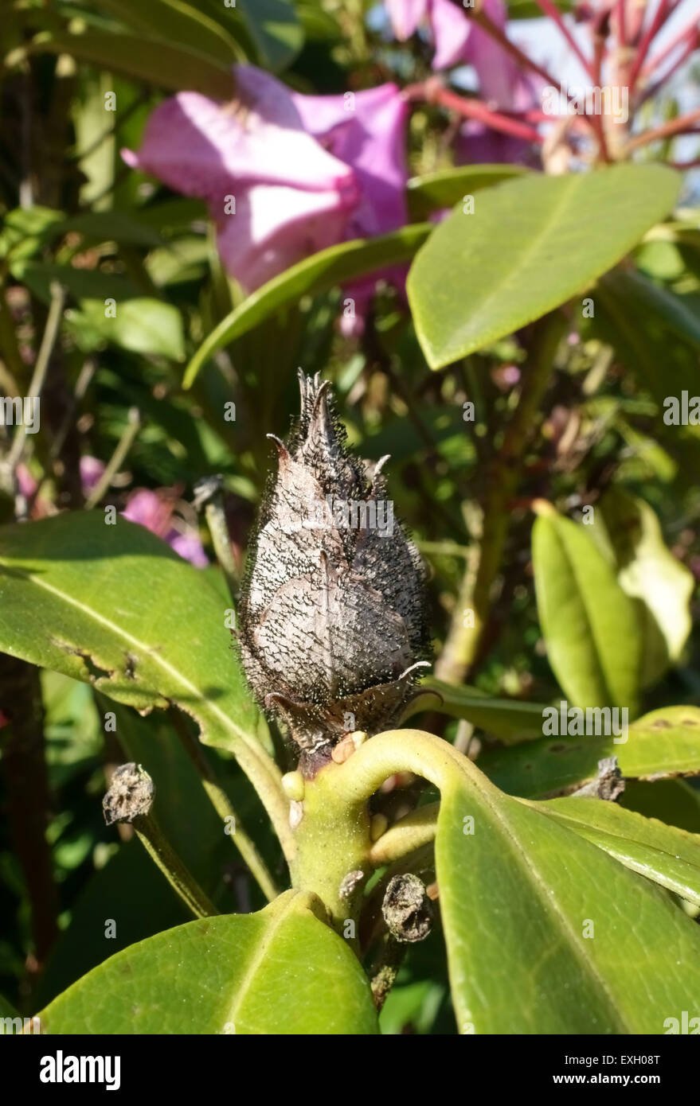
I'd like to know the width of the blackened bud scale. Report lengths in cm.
~1.6 centimetres
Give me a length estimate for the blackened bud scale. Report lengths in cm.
~3.3 centimetres
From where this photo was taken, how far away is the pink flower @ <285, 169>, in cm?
~19.5 centimetres
